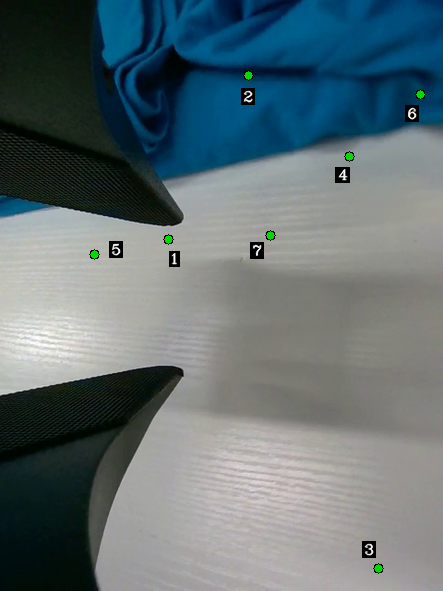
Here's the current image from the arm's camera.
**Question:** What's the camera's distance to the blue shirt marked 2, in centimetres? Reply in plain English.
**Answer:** Roughly 19.2 cm from the viewpoint.

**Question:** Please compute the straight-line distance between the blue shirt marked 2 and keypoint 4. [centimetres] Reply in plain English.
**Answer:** The distance is about 7.0 cm.

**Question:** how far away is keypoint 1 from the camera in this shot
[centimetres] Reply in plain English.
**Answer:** About 21.2 cm from the camera.

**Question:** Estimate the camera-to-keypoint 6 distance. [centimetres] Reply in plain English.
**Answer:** It's 16.2 cm away.

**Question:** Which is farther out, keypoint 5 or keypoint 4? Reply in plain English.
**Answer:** It would be keypoint 5.

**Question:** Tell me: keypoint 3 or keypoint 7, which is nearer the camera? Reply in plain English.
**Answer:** Looks like keypoint 3.

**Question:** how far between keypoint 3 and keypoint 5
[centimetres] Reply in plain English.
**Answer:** I'd say 21.6 cm.

